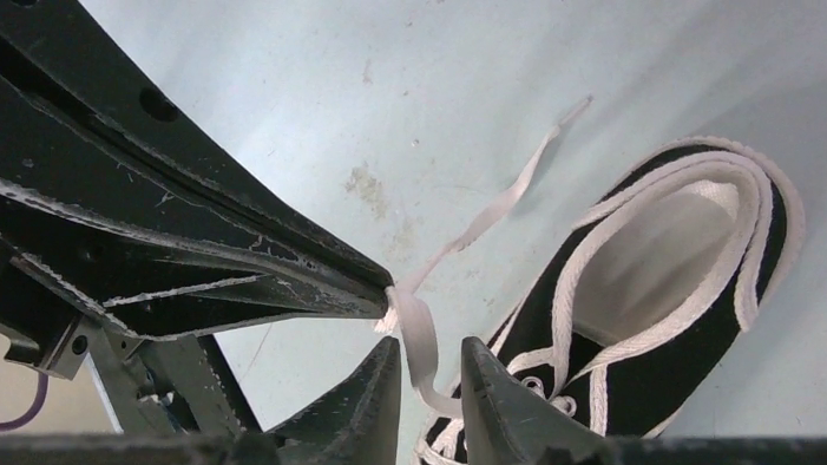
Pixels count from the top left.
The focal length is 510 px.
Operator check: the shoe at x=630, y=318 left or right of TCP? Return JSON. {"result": "right"}
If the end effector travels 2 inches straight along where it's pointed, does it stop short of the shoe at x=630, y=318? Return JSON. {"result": false}
